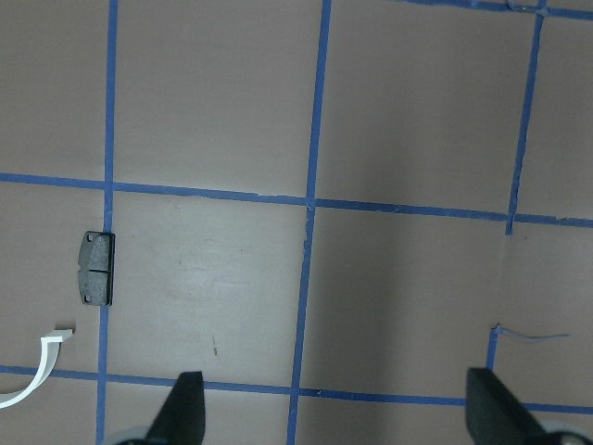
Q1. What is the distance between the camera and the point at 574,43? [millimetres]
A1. 498 millimetres.

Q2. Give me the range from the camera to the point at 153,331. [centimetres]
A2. 53.5 centimetres.

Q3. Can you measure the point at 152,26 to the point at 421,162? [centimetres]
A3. 34.9 centimetres.

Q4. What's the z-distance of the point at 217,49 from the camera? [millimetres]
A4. 495 millimetres.

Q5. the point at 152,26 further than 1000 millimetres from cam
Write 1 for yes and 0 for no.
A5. 0

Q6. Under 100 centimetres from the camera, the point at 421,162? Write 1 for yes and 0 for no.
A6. 1

